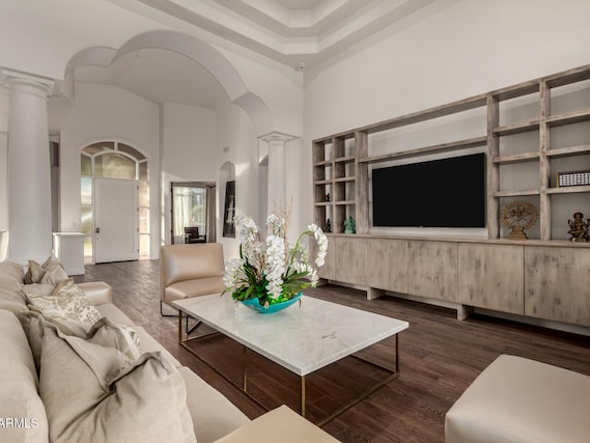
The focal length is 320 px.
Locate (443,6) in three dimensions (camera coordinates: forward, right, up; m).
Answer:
(3.92, 1.80, 2.60)

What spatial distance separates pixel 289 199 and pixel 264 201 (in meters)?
2.12

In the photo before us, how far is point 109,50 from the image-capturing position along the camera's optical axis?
3.77 meters

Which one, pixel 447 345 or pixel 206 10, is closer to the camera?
pixel 447 345

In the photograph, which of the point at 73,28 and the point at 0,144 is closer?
the point at 73,28

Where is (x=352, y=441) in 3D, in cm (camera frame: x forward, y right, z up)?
(163, 29, -111)

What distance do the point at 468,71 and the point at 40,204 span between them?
495 centimetres

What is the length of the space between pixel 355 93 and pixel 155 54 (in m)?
4.22

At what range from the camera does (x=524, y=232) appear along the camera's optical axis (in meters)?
3.25

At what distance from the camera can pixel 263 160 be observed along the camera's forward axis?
7.23 metres

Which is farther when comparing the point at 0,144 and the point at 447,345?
the point at 0,144

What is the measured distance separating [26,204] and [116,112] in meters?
6.07

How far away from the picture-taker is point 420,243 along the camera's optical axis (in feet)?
12.4

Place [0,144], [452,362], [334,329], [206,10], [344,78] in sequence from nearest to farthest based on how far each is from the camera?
[334,329], [452,362], [206,10], [344,78], [0,144]

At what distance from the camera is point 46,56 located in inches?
130

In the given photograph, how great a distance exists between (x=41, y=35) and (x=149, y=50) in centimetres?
334

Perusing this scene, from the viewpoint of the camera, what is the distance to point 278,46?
501 centimetres

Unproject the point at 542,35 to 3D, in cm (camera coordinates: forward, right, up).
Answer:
(320, 246, 184)

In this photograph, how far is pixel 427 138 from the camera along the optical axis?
13.5ft

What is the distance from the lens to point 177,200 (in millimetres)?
9744

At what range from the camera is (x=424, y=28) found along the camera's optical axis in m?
4.12

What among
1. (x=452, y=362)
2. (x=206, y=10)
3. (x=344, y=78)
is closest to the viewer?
(x=452, y=362)

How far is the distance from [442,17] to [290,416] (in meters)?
4.64
